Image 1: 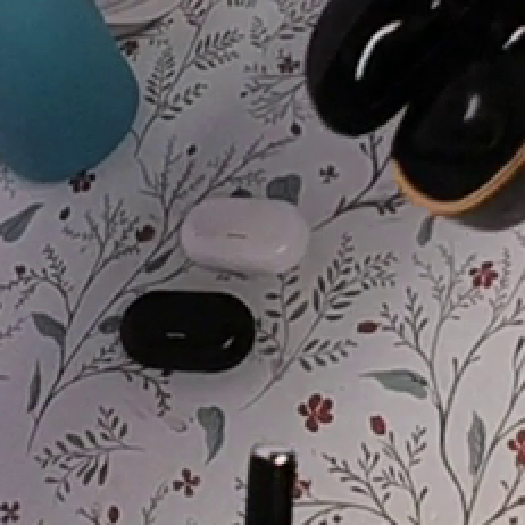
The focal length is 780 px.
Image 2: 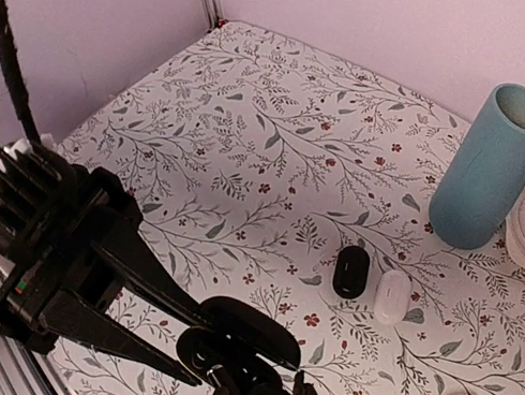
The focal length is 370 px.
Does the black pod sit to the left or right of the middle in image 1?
left
